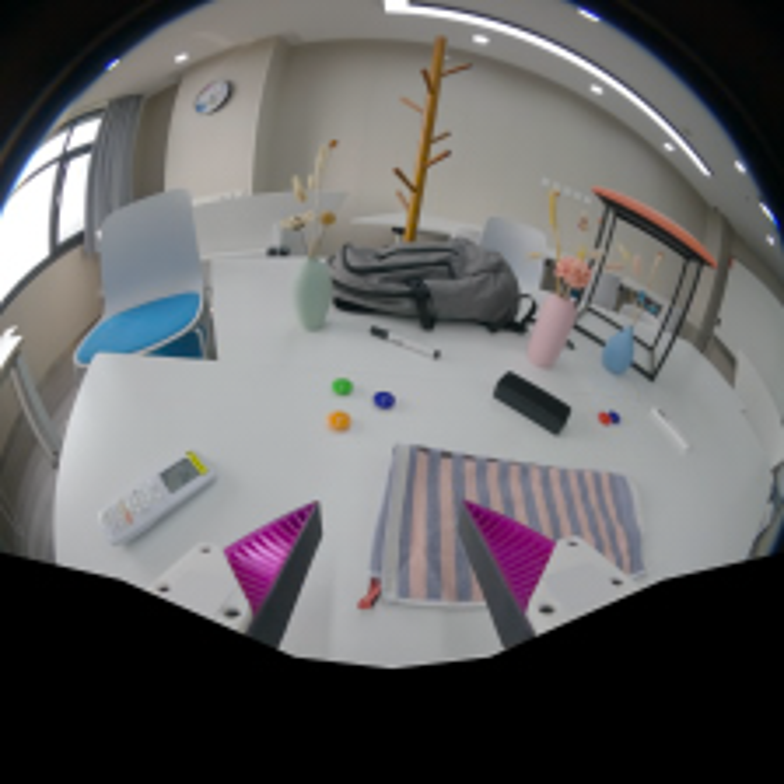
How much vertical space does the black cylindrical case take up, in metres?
0.033 meters

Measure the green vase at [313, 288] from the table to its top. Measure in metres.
0.131 meters

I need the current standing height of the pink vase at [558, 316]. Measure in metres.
0.146 meters

